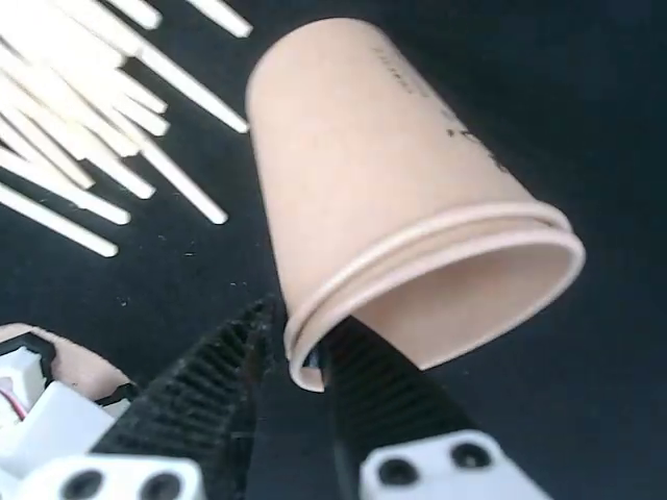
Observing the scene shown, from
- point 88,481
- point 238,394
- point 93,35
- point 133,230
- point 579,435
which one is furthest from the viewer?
point 579,435

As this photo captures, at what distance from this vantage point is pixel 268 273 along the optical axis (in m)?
0.21

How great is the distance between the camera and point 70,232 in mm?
204

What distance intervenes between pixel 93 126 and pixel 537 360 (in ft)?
0.74

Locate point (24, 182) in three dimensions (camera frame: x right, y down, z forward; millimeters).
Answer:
(-123, -25, 194)

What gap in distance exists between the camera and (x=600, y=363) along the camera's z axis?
9.17 inches

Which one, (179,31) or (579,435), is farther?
(579,435)

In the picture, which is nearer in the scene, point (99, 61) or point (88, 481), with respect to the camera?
point (88, 481)

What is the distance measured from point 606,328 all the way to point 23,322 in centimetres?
27.6

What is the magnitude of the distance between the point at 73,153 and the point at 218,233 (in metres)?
0.06

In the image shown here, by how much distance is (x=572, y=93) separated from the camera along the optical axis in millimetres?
177

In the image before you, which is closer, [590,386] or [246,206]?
[246,206]

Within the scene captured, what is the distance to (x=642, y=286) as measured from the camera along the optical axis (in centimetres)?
21.3

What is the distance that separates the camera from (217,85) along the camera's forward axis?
17.7cm

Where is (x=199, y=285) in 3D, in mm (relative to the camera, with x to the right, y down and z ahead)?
(-59, 20, 217)

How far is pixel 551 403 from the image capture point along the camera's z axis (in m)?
0.24

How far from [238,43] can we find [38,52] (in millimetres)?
72

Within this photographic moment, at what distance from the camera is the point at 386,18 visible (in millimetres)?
166

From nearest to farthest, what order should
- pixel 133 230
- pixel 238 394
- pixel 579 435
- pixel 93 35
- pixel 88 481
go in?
pixel 88 481 < pixel 238 394 < pixel 93 35 < pixel 133 230 < pixel 579 435

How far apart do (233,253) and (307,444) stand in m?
0.13

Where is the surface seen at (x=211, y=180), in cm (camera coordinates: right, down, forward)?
(-4.8, -2.6, 19.3)

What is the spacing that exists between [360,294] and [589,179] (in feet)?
0.46

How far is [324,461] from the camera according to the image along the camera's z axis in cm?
27.8
